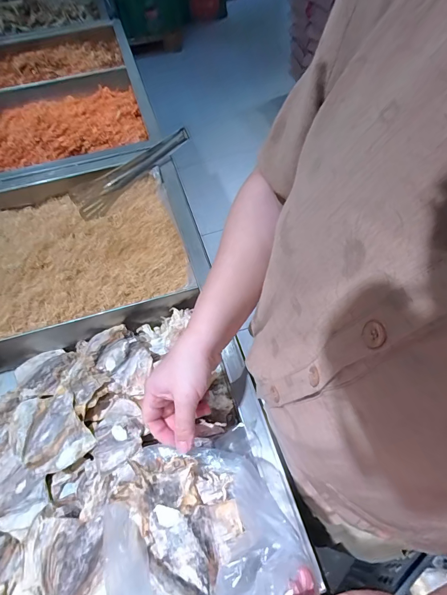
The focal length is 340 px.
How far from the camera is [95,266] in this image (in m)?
0.61

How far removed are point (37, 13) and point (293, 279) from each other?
153.0 centimetres

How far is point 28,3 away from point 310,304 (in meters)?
1.63

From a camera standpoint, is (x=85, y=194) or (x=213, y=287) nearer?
(x=213, y=287)

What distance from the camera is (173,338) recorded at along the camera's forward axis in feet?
1.73

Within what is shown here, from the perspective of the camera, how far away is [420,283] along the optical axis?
0.17 metres

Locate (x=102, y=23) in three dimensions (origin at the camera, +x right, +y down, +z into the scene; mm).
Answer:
(-447, -1012, 1254)

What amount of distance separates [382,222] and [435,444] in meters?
0.12

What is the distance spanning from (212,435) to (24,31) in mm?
1415

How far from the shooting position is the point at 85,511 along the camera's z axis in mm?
382

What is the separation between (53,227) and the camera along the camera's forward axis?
67.5 centimetres

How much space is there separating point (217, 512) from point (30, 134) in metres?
0.90

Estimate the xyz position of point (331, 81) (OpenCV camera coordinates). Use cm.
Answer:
(7.2, -14.5, 22.7)

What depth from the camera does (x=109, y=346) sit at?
51.0 centimetres

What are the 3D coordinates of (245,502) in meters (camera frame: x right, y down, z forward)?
(0.021, 0.194, 0.322)

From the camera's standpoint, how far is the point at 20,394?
0.48 metres

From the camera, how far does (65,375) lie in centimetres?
45.7

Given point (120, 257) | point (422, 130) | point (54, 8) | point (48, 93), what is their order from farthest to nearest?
point (54, 8) > point (48, 93) > point (120, 257) > point (422, 130)

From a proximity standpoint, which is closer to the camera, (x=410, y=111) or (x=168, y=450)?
(x=410, y=111)

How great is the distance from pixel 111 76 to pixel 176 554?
116.1 centimetres

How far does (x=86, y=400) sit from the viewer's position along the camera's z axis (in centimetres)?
43.6

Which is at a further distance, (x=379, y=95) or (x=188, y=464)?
(x=188, y=464)

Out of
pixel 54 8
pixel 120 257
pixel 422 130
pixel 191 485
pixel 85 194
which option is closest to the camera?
pixel 422 130
